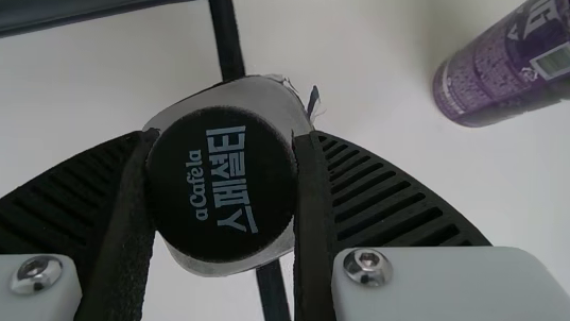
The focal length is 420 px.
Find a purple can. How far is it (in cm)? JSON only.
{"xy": [533, 62], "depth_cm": 19.9}
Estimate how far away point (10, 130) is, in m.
0.317
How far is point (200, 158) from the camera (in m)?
0.098
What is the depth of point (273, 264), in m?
0.294
